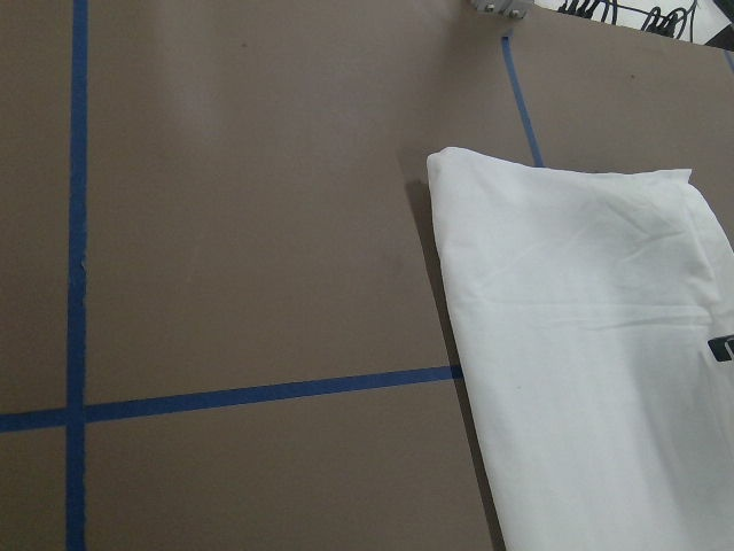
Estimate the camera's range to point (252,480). Approximately 32.6 cm.
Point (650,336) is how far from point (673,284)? Approximately 6.8 cm.
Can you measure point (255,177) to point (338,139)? Approximately 8.3 cm.
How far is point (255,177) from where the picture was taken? Approximately 39.9 cm.
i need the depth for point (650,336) Approximately 48.4 cm.
